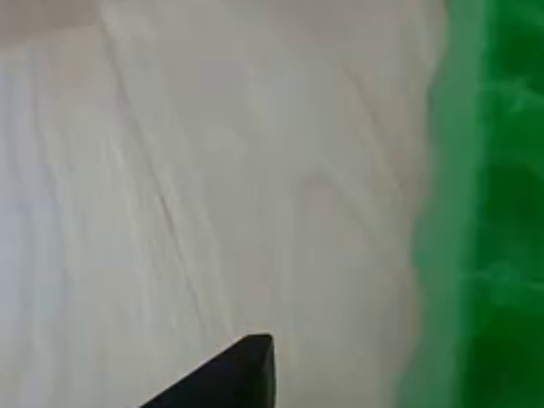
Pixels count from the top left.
how far is the surface at (206, 117) from the long green brick at (542, 197) in real life
Give it in inches. 2.9
Depth of the long green brick at (542, 197) from the viewer? Give it in inches. 4.4
Estimate the camera's range to the surface at (318, 212). Give it in inches. 5.8
Is the surface at (249, 374) more than 6 inches from where the picture was taken? nope
Give me the range from the camera to the surface at (210, 370). Give it in inches. 3.5
Estimate depth: the surface at (469, 350). Give it in inches. 4.0
